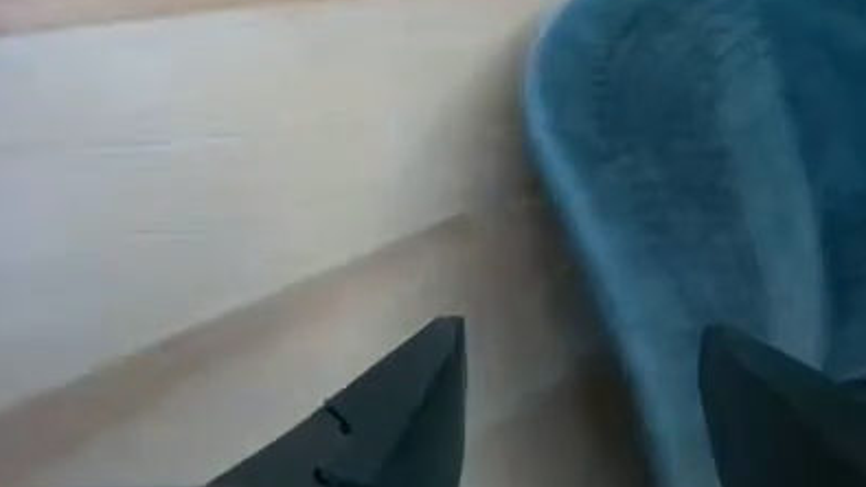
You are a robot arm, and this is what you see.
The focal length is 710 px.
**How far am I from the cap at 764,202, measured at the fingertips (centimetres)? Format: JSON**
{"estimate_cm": 9.4}

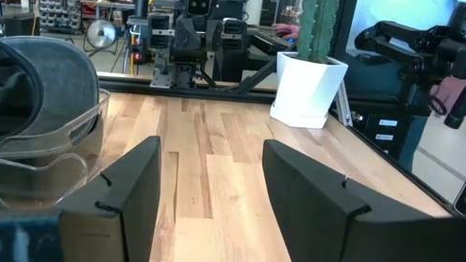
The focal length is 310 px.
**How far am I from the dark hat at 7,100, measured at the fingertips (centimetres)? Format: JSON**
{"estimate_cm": 31.9}

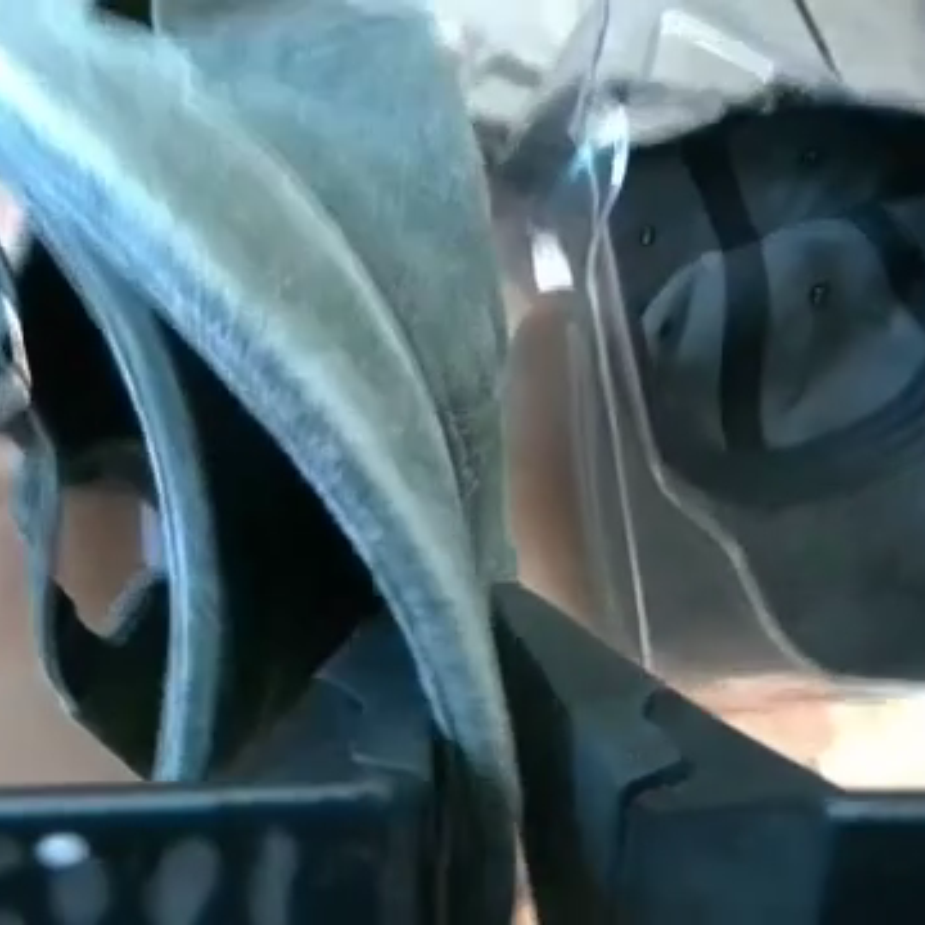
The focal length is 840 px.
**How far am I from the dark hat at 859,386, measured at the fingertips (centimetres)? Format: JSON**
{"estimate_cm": 23.4}

